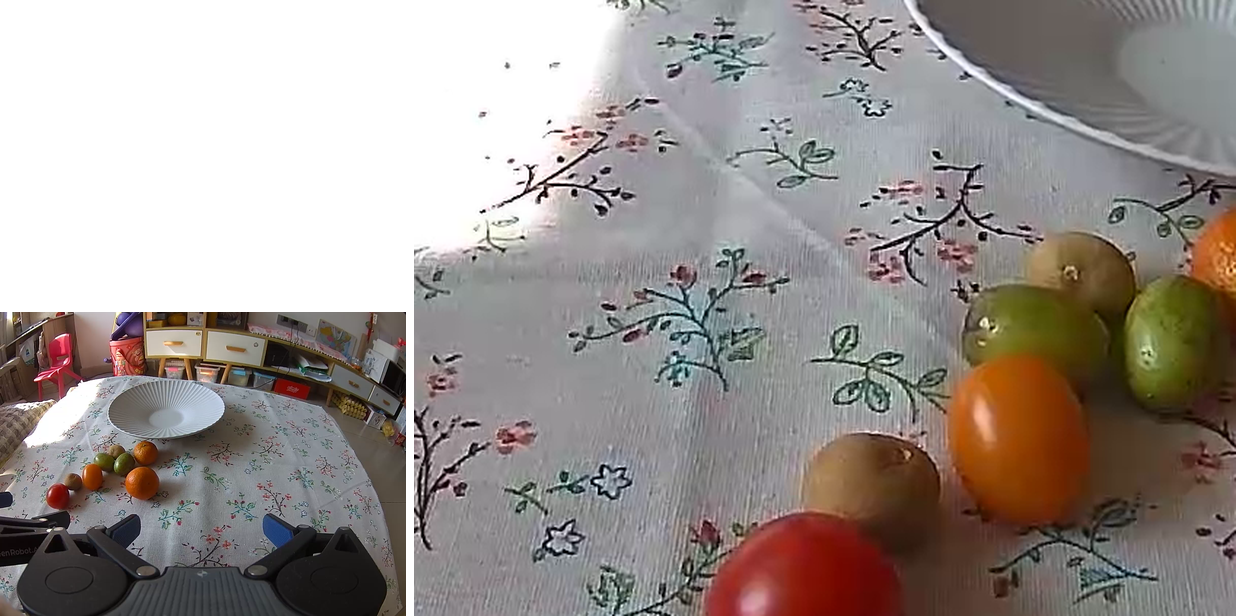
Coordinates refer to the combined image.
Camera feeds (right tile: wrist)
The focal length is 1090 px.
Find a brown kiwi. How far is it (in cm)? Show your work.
Position in the image: (872, 492)
Edge pixels: (814, 451), (939, 517)
Size in the image = √((939 − 814)² + (517 − 451)²) = 141 px
Real size ≈ 2.9 cm
Depth = focal length × real size ÷ size in the image = 1090 × 2.9 ÷ 141 = 22.4 cm
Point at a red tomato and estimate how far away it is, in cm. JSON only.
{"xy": [806, 603], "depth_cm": 19.7}
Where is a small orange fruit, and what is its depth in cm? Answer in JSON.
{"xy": [1018, 439], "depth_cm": 22.5}
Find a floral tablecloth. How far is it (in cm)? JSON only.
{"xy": [556, 239], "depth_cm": 30.1}
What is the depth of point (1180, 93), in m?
0.334
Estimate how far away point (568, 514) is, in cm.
24.0
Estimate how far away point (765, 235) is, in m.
0.297
